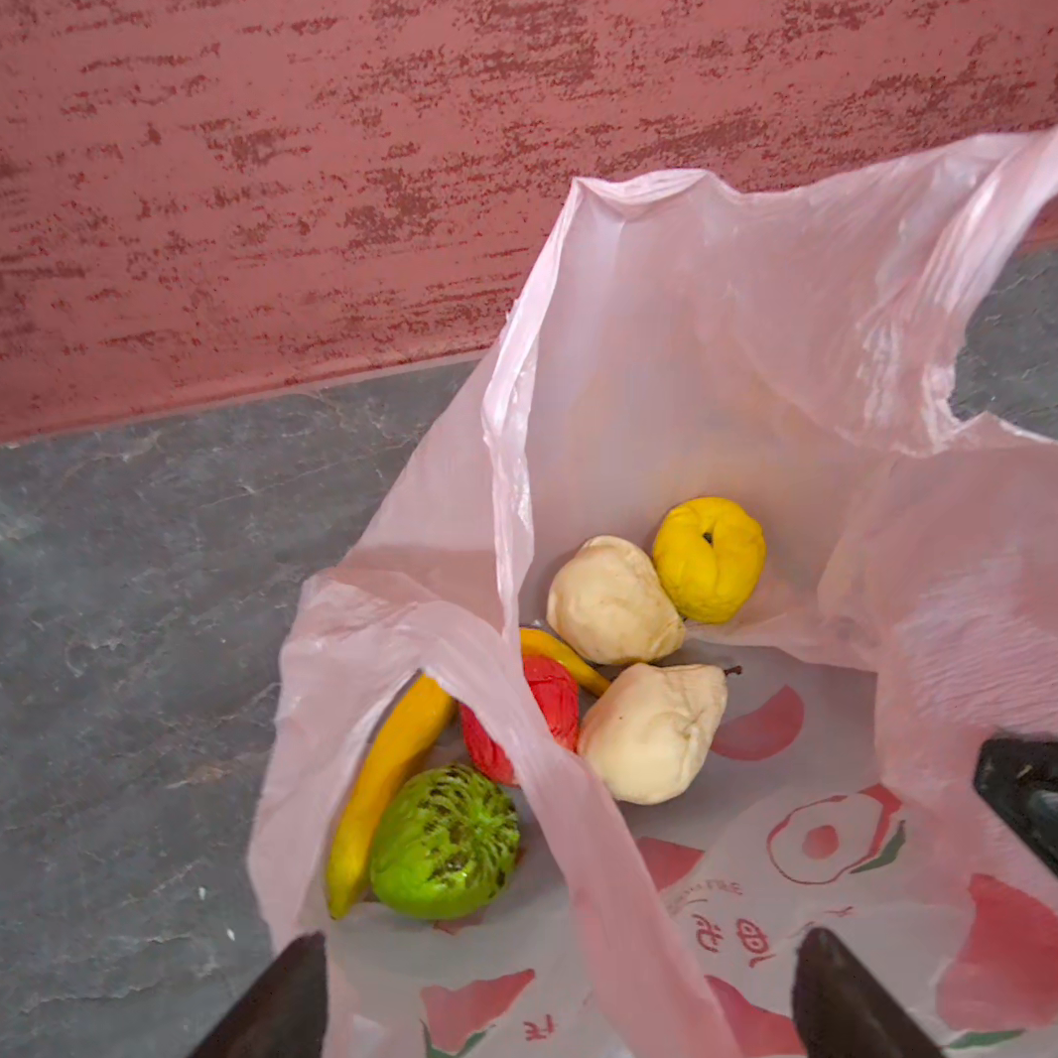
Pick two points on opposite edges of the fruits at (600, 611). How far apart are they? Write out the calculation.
True size ≈ 6.8 cm
Edges: (558, 634), (659, 581)
Apparent size = sqrt((659 - 558)^2 + (634 - 581)^2) = 114 px
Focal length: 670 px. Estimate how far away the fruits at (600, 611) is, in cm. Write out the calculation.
Distance = focal length * true size / apparent size = 670 * 6.8 / 114 = 40.0 cm
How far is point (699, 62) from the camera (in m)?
0.448
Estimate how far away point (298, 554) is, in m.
0.484
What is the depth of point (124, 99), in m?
0.410
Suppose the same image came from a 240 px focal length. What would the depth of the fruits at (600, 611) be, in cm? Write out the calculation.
Distance = focal length * true size / apparent size = 240 * 6.8 / 114 = 14.3 cm
